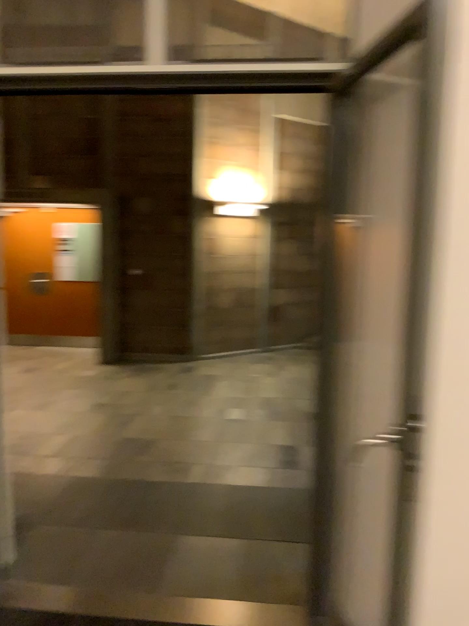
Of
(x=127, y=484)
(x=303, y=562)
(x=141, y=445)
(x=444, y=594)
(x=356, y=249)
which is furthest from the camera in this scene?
(x=141, y=445)

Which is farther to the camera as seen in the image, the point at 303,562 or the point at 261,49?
the point at 303,562

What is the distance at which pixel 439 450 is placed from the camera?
154 cm

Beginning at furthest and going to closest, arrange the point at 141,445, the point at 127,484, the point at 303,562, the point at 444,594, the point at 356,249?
the point at 141,445 → the point at 127,484 → the point at 303,562 → the point at 356,249 → the point at 444,594

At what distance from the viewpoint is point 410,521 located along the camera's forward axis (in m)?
1.46

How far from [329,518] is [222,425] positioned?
2.36m

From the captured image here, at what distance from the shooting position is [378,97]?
5.95 feet

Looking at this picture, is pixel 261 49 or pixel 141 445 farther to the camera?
pixel 141 445

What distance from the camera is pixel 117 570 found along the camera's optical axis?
2439 mm

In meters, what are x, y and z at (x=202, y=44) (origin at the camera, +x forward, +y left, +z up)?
(1.97, 0.12, 1.00)

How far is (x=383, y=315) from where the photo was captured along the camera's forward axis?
1858mm

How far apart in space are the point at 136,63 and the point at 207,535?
2260 millimetres

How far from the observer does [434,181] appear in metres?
1.32

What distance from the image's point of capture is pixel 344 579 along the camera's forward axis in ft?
6.90

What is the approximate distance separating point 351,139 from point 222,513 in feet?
7.03

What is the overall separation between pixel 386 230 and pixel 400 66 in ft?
1.74

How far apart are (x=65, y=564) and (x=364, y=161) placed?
7.29 ft

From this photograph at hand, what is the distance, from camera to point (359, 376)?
6.38 ft

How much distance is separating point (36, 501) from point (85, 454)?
0.74 metres

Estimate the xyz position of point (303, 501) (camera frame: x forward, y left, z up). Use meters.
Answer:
(3.11, -0.40, -1.13)

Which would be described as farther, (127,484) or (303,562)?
(127,484)

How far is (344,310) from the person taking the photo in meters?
1.96

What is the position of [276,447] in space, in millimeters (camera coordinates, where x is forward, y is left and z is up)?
(3990, -309, -1040)
